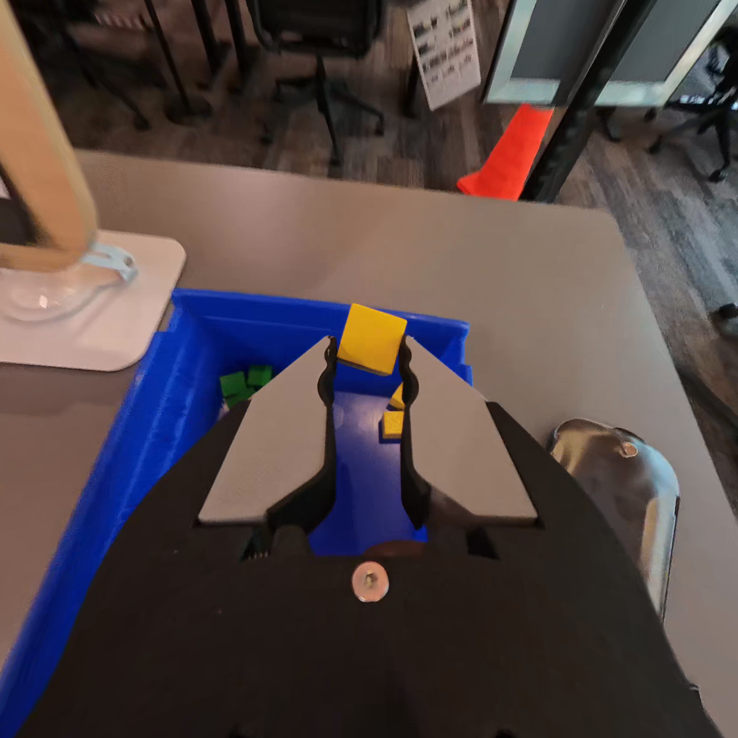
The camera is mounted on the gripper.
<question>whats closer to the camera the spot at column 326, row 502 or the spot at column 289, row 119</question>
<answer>spot at column 326, row 502</answer>
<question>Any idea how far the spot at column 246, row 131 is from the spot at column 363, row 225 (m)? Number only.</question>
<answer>1.80</answer>
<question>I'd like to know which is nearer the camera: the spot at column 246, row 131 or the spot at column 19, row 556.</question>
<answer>spot at column 19, row 556</answer>
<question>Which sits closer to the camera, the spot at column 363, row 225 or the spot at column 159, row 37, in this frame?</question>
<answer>spot at column 363, row 225</answer>
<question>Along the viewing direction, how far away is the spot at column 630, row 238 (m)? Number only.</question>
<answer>1.56</answer>
